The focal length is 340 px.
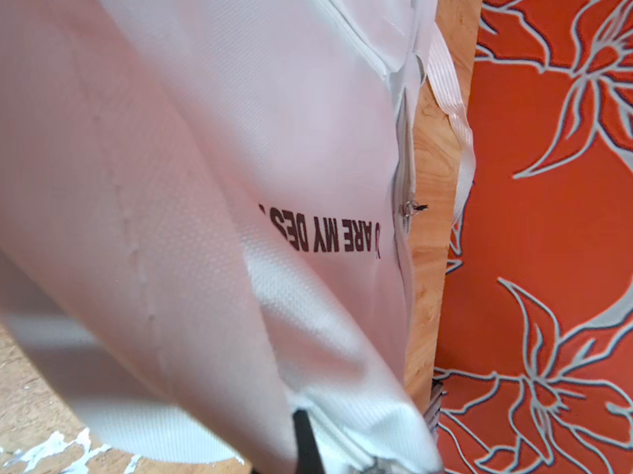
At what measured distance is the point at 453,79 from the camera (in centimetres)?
46.7

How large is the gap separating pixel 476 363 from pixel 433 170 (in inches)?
14.53

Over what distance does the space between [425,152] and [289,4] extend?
0.298 m

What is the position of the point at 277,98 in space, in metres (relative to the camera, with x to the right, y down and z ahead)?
(-0.020, -0.066, 0.173)

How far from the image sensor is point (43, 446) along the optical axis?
0.131 m

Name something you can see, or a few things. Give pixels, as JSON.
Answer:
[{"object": "bag", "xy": [107, 152]}]

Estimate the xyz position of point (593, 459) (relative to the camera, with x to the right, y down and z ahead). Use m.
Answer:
(0.412, 0.314, 0.557)

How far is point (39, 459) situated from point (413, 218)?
1.285 feet

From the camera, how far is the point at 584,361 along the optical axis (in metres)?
0.556

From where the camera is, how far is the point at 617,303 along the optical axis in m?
0.532

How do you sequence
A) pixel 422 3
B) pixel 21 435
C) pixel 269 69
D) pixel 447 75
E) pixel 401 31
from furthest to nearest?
pixel 447 75 → pixel 422 3 → pixel 401 31 → pixel 269 69 → pixel 21 435

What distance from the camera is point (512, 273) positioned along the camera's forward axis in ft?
1.987

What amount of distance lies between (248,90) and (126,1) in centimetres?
5.8

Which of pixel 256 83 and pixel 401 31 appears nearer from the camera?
pixel 256 83

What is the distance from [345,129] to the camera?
0.223m

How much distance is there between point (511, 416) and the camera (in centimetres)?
61.6

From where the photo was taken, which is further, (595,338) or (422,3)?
(595,338)

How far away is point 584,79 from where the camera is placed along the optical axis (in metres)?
0.540
